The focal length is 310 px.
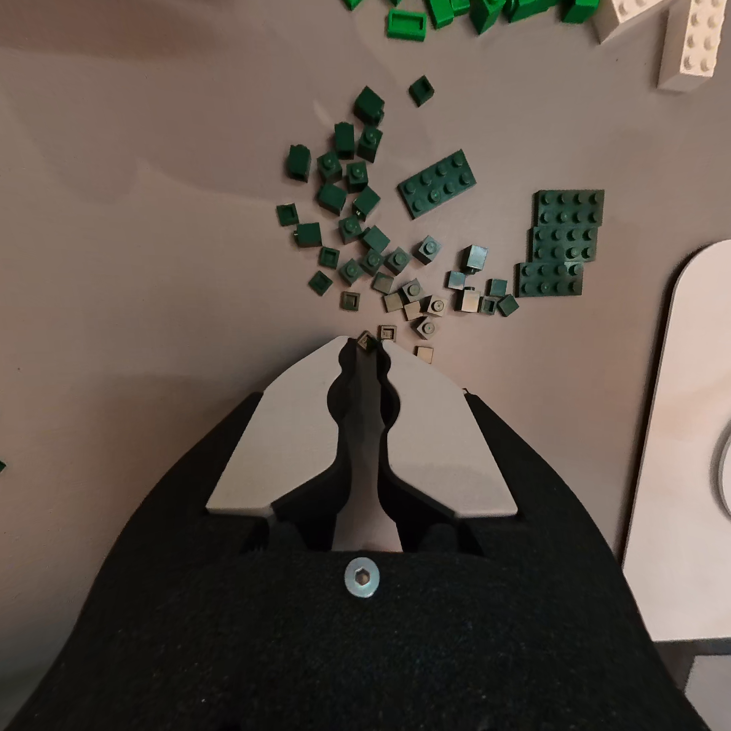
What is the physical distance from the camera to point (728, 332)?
15.8cm

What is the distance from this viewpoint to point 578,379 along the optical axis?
0.521ft

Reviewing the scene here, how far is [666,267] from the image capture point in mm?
154

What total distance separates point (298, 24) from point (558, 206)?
0.443 ft

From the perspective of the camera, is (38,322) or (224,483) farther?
(38,322)

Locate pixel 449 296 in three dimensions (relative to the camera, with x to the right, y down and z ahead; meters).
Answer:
(0.040, -0.033, 0.147)

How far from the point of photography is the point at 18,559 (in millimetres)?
145

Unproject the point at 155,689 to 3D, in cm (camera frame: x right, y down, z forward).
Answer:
(-2.7, 4.1, 3.9)

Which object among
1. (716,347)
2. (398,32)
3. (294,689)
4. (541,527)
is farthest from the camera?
(716,347)

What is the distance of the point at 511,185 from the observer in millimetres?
142

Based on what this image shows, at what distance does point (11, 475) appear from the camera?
139 mm

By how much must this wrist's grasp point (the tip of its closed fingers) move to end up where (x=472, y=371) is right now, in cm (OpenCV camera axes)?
(5.3, 1.3, 1.0)

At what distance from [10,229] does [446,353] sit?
19.3cm

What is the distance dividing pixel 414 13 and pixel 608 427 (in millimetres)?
212

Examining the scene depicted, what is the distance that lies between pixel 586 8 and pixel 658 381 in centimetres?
17.0

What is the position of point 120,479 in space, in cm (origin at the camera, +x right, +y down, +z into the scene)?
(-11.5, 5.4, 14.4)

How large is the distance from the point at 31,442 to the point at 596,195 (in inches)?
11.05

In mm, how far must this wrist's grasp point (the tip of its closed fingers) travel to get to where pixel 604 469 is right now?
148

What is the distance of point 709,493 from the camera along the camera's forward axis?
170 mm

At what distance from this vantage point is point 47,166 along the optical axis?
0.407 ft

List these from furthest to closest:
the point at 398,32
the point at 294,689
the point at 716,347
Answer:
the point at 716,347 → the point at 398,32 → the point at 294,689

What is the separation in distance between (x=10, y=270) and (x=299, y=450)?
154mm

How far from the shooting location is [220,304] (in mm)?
138

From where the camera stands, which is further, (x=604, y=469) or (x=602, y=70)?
(x=604, y=469)

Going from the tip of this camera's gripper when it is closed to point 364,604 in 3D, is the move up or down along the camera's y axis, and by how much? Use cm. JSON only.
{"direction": "down", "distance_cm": 4.6}

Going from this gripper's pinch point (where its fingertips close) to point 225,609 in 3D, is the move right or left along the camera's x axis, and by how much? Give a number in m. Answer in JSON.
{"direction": "left", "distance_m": 0.021}

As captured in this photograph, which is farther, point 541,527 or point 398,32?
point 398,32
